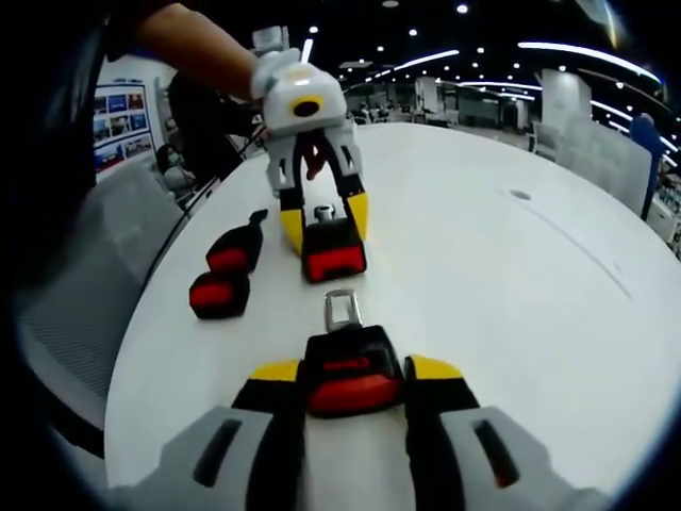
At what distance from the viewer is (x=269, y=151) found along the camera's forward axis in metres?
0.197

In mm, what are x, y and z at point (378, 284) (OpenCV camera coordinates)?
(25, 18, 184)

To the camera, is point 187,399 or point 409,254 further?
point 409,254

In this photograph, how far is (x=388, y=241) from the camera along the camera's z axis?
0.231 meters

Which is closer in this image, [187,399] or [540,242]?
[187,399]

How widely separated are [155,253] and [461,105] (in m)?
6.527

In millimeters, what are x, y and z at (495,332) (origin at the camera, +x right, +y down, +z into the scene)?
(105, 50, 130)

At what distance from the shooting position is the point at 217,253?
194 millimetres

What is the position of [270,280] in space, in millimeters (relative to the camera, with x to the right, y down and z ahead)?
(-72, 17, 204)

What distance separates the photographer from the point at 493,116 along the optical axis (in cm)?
392.9

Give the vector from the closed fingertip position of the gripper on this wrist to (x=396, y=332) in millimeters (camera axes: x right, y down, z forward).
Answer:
(29, -14, 21)

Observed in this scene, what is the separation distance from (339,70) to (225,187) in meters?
6.713

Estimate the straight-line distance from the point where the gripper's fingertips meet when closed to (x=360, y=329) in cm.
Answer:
2.3

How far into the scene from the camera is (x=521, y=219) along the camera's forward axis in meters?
0.241

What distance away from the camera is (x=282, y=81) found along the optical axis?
0.136m

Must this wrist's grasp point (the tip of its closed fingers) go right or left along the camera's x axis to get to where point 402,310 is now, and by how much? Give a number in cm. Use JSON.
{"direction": "right", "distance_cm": 3.7}

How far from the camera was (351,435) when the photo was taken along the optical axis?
96 mm

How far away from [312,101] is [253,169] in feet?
1.913

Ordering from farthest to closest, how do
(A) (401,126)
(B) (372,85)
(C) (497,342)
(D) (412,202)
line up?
1. (B) (372,85)
2. (A) (401,126)
3. (D) (412,202)
4. (C) (497,342)

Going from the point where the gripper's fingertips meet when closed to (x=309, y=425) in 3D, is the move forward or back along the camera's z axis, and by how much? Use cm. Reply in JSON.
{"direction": "back", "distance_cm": 2.3}

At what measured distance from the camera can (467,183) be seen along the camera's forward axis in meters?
0.349

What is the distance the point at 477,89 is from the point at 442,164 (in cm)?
622.5

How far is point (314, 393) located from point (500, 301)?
153 millimetres

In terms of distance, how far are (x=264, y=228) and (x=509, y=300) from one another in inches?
11.52

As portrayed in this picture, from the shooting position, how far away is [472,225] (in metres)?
0.240

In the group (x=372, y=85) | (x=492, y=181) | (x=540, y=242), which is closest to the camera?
(x=540, y=242)

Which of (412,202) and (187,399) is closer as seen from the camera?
(187,399)
